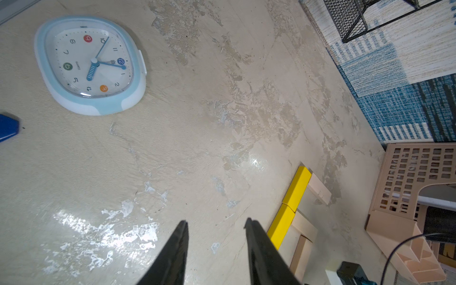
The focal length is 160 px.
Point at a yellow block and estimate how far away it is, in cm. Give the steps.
Position in the image: (292, 199)
Edges: (288, 206), (306, 168)
Apparent size = √((306 − 288)² + (206 − 168)²) = 42 px
True size ≈ 9.0 cm
Distance = focal length × true size ÷ apparent size = 160 × 9.0 ÷ 42 = 34.3 cm
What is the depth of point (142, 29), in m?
0.234
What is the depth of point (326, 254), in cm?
40.3
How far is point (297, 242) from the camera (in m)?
0.359
